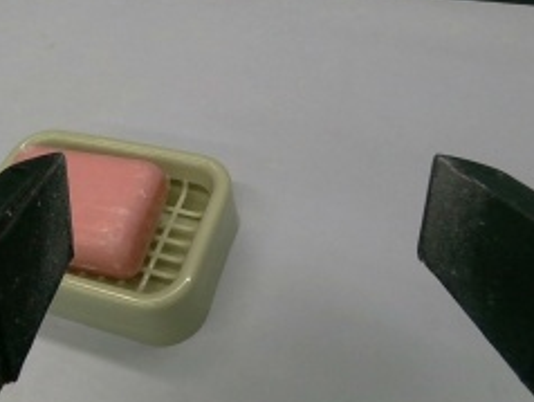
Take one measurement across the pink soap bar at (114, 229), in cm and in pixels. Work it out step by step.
Physical span ≈ 5.6 cm
Opposite edges: (114, 156), (114, 277)
Apparent span = 277 - 156 = 121 px
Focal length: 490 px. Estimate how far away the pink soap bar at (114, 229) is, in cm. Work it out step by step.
Depth = focal length · physical span / apparent span = 490 · 5.6 / 121 = 22.7 cm
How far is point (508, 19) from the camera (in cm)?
33.8
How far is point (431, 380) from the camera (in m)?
0.191
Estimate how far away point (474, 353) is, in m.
0.196
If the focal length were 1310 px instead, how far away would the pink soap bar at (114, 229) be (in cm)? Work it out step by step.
Depth = focal length · physical span / apparent span = 1310 · 5.6 / 121 = 60.6 cm
